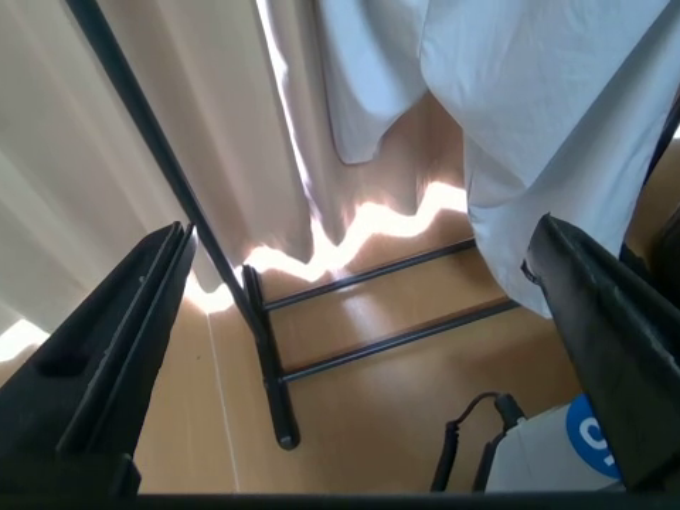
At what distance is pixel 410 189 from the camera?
93.1cm

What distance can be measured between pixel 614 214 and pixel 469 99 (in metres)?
0.180

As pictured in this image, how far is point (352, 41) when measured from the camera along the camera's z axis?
0.577 meters

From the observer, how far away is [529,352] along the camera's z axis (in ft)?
2.756

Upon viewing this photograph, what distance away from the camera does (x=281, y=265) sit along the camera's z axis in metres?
0.960

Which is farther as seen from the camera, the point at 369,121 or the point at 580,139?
the point at 369,121

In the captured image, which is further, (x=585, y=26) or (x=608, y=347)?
(x=585, y=26)

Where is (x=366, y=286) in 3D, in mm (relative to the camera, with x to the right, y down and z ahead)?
(55, 65, 947)

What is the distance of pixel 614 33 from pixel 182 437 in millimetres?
821

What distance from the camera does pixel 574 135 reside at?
1.404 ft

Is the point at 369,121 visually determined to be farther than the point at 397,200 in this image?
No

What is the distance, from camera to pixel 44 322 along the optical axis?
878mm

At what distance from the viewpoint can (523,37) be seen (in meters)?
0.352

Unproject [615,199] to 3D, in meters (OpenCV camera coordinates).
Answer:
(0.257, -0.052, 0.433)

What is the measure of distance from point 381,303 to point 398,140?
1.039ft

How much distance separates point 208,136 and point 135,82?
0.677 feet

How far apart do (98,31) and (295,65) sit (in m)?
0.288

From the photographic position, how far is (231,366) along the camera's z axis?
0.877 meters

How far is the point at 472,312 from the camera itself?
890mm

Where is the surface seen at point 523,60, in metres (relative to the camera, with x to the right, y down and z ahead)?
(0.144, -0.153, 0.363)

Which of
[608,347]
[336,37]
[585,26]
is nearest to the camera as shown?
[608,347]

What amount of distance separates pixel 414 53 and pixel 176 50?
0.269 metres

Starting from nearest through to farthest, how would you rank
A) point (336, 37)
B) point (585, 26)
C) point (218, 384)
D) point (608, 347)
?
point (608, 347)
point (585, 26)
point (336, 37)
point (218, 384)
